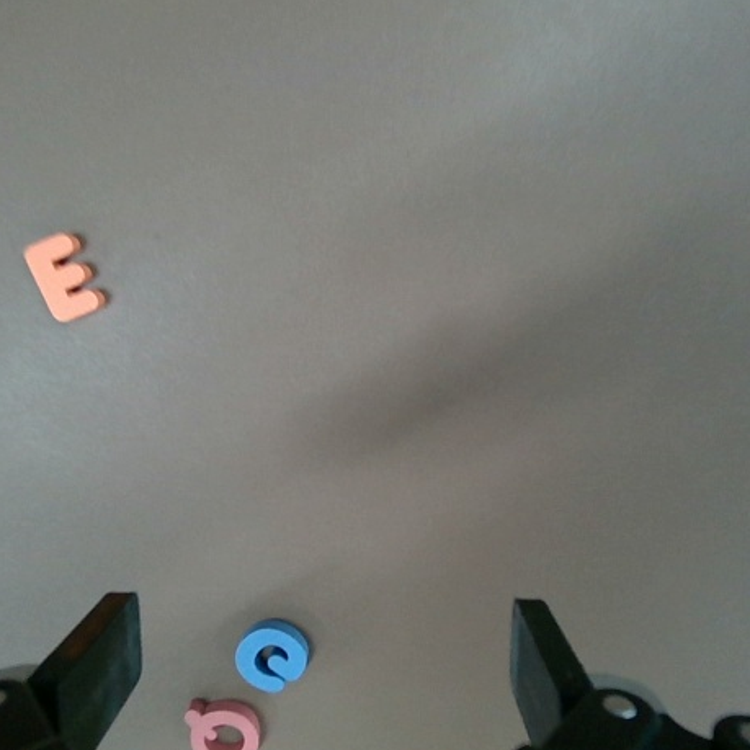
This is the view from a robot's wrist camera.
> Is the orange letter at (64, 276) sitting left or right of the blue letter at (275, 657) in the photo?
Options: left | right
left
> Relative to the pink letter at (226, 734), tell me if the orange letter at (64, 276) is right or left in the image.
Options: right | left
left
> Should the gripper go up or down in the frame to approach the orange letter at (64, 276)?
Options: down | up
up
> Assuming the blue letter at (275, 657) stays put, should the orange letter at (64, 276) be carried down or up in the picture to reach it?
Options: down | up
down
